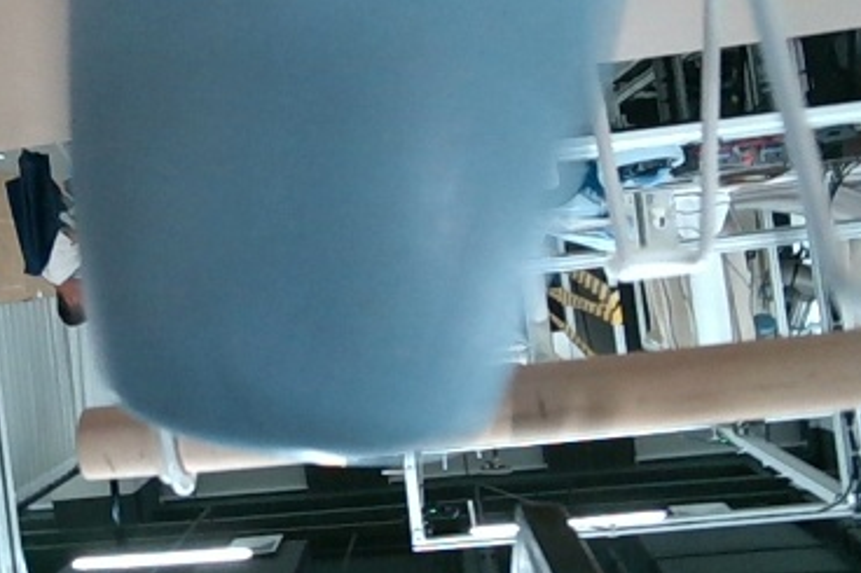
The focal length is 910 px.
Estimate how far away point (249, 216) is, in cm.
12.4
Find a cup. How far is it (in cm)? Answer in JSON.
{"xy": [345, 38], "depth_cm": 12.4}
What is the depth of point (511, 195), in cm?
12.8
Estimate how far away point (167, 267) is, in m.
0.127
